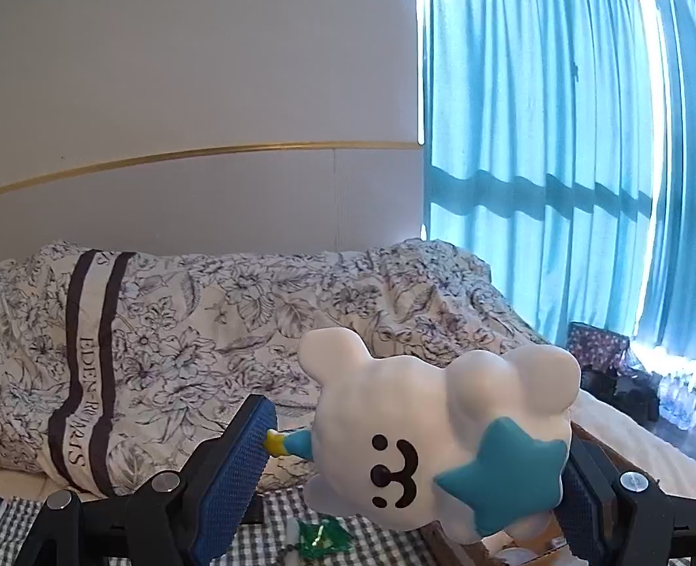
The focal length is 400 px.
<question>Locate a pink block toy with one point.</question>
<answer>No pink block toy in view, so I can't say.</answer>
